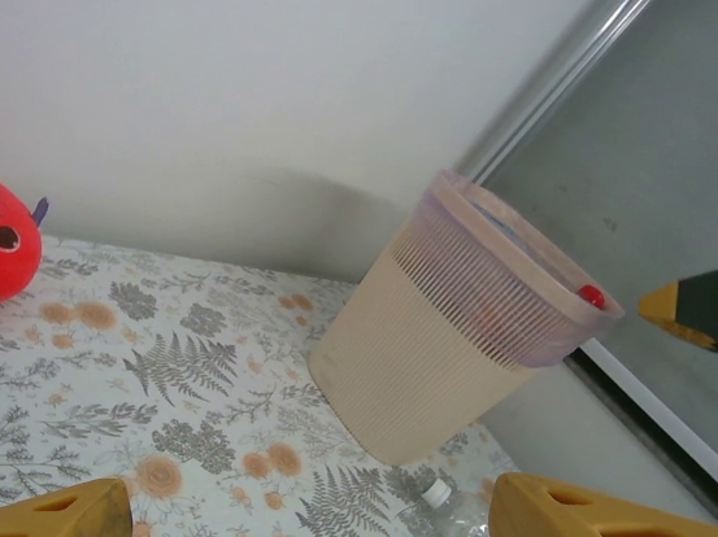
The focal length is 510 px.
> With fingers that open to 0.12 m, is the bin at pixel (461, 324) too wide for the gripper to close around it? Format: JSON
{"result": true}
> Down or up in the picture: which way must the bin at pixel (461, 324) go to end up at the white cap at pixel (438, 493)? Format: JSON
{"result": "down"}
